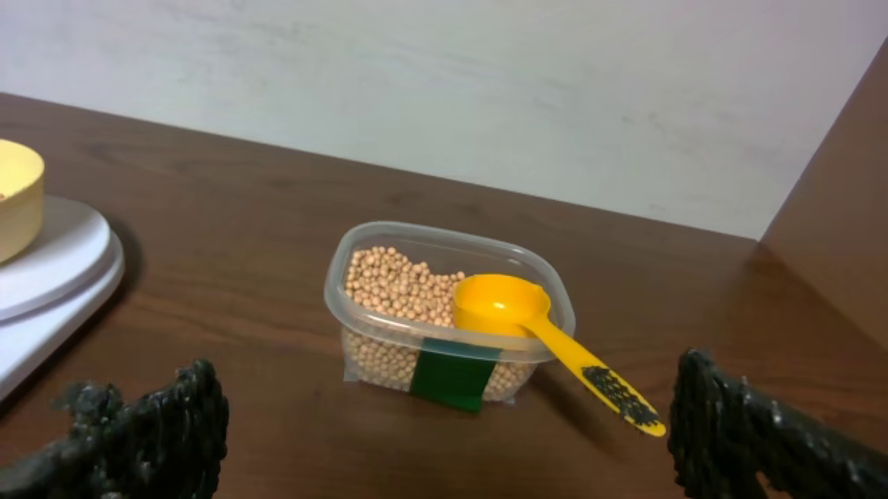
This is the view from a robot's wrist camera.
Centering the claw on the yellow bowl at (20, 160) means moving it 0.276 metres left and 0.002 metres up.
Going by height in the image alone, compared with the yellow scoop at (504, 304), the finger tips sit lower.
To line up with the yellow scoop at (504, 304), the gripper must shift right.
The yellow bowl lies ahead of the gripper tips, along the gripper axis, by 0.216 metres.
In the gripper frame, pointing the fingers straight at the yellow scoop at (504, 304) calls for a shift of 0.041 metres right and 0.084 metres down.
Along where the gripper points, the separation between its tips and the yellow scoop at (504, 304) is 0.180 metres.
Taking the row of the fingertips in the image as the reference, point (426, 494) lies below it.
